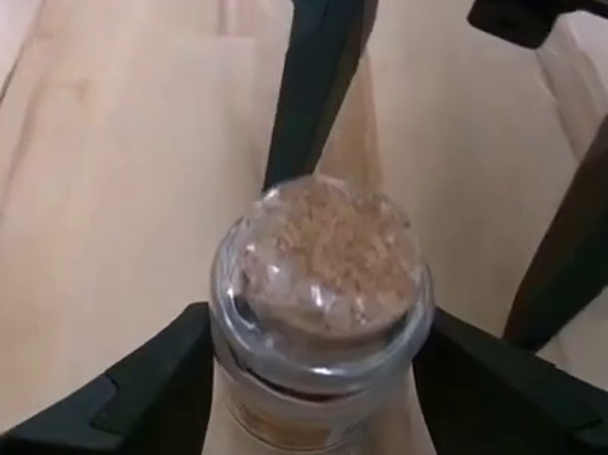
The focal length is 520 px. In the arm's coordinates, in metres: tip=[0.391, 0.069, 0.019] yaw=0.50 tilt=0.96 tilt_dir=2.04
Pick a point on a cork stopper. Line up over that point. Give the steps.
Cork stopper: pixel (316, 298)
Where the gripper would land: (316, 330)
Error right in the image ≈ -0.004 m
Error up in the image ≈ -0.009 m (measured in the arm's xy plane; from this camera angle, the point appears above the landing spot)
Image right, in the arm's axes = (cos(yaw), sin(yaw)) = (cos(0.50), sin(0.50)) = (0.878, 0.479)
Image up, in the arm's axes = (-sin(yaw), cos(yaw)) = (-0.479, 0.878)
Move = error right × image right + error up × image up = -0.004 × (0.878, 0.479) + (-0.009) × (-0.479, 0.878) = (0.001, -0.010) m
New position = tip + move = (0.391, 0.069) + (0.001, -0.010) = (0.392, 0.059) m
Length of the move = √(0.001² + (-0.010)²) = 0.010 m
Lined up before the move (within 0.02 m)? 0.010 < 0.02, so yes
